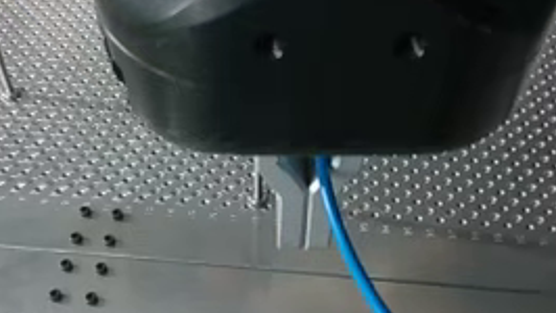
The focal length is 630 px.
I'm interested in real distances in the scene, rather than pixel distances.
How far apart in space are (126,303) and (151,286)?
25 millimetres

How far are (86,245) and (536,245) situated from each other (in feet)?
1.32

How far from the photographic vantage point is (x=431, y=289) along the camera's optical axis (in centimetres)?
54.2

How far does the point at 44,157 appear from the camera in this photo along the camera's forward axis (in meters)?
0.63

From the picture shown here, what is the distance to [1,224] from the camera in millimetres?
569

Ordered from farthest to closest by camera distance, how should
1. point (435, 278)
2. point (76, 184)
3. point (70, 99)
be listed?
point (70, 99) → point (76, 184) → point (435, 278)

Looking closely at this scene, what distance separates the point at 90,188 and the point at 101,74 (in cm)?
17.4

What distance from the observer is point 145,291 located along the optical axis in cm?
52.6

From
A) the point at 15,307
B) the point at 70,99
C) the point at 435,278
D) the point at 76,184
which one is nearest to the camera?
the point at 15,307

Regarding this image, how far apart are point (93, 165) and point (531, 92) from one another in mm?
483

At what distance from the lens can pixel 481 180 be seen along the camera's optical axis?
0.63 metres

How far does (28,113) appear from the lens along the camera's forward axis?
0.67m

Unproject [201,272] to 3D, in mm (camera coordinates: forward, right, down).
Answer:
(543, -66, 100)

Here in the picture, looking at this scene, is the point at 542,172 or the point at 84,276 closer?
the point at 84,276

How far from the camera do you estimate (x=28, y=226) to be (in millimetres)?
569

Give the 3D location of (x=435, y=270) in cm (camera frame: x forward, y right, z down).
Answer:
(55.5, 13.7, 9.9)

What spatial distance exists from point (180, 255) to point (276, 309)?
100 mm

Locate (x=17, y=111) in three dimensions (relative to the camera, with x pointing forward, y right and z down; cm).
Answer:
(67.5, -27.8, -4.8)

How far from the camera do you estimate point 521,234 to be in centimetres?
58.7

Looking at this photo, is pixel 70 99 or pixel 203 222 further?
pixel 70 99

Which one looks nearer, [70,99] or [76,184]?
[76,184]

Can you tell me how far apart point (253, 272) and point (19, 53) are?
0.41m

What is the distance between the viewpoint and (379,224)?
588mm
